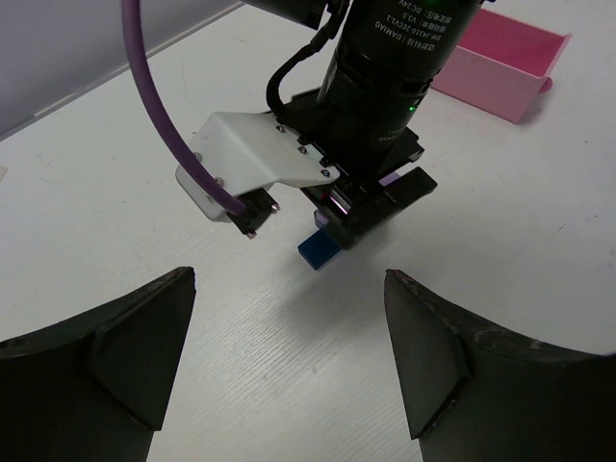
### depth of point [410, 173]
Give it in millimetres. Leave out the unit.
265

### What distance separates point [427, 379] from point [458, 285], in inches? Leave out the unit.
12.5

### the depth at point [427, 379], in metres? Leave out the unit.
0.096

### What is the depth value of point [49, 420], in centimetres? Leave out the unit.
6.7

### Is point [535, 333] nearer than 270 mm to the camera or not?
no

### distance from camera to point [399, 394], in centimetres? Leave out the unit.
35.0

